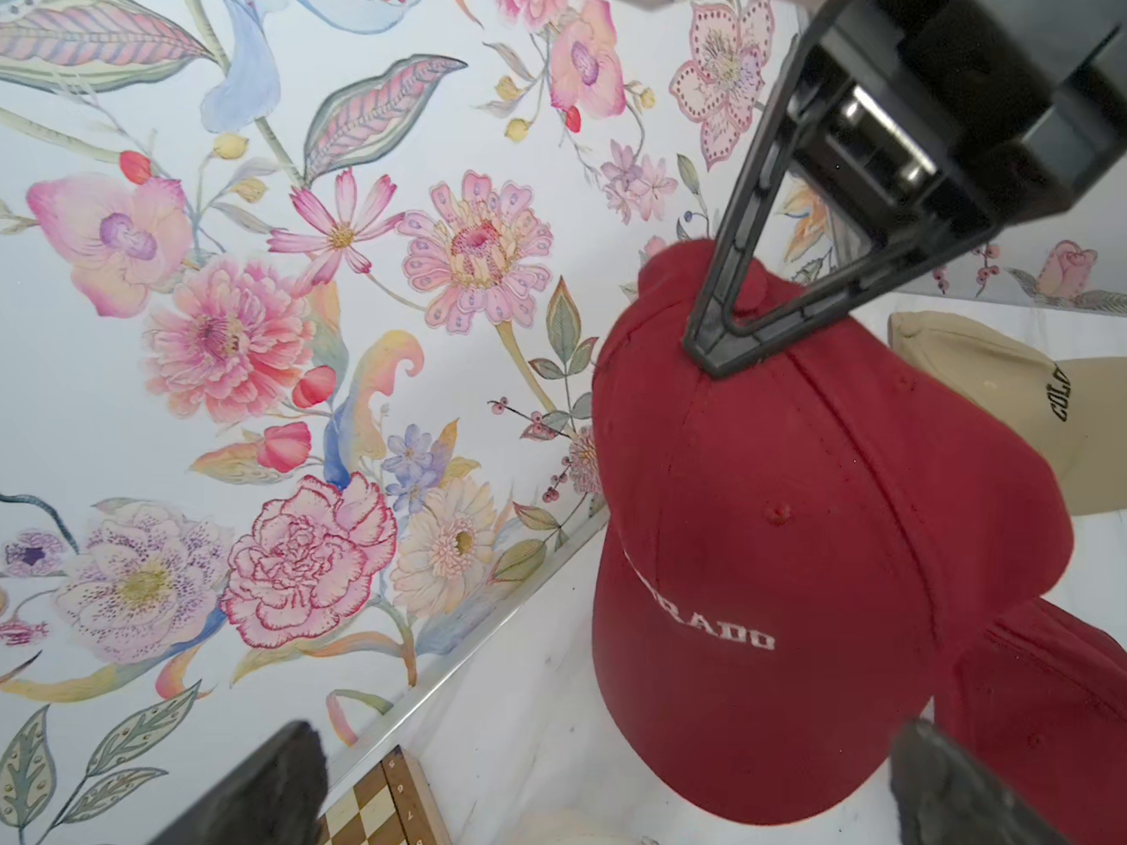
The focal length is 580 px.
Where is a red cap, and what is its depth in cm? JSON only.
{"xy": [838, 519], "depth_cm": 16.3}
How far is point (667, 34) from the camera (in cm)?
60.4
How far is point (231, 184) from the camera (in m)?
0.418
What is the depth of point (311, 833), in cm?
9.4
